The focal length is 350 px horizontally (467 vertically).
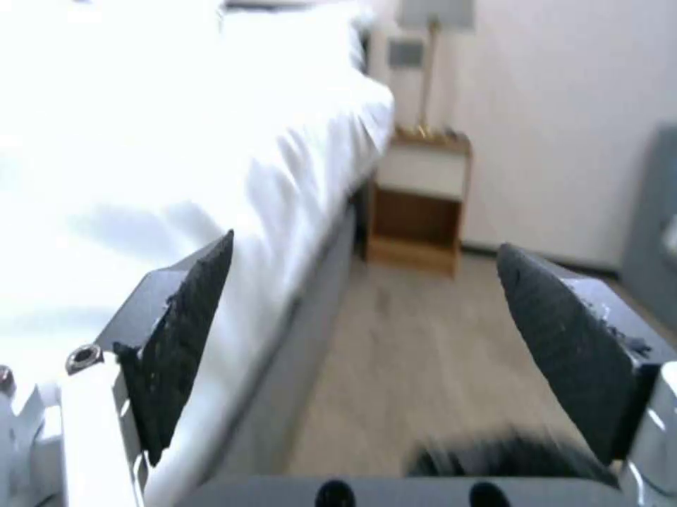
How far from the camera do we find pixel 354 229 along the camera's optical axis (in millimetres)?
1560

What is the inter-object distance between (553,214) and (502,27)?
2.401 ft

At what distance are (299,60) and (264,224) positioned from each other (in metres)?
1.309

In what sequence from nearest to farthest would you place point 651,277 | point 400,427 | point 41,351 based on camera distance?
point 41,351, point 400,427, point 651,277

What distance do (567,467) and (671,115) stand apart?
184.0 cm

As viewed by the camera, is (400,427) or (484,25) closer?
(400,427)

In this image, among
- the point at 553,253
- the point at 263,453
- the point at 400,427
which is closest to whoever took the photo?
the point at 263,453

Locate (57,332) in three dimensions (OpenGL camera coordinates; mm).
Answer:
(-112, -24, -139)

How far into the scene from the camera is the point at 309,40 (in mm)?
1520

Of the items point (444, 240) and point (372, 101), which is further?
point (444, 240)

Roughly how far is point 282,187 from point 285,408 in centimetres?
43.2

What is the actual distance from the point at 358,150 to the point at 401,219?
0.794m

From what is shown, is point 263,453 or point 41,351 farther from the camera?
point 263,453

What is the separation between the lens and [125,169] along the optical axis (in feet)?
0.609

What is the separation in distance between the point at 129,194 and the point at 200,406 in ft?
0.369

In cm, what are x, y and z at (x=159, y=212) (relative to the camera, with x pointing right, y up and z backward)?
(-10.1, 1.7, -19.7)

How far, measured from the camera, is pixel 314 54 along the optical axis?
1.502m

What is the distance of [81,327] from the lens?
148 millimetres

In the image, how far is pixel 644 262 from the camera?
1.525 metres

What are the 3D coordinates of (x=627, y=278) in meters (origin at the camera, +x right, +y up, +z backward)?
(1.394, -0.095, -1.636)

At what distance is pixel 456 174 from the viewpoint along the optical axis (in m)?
1.465

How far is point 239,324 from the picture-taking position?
28.1 centimetres

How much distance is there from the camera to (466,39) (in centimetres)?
165.5
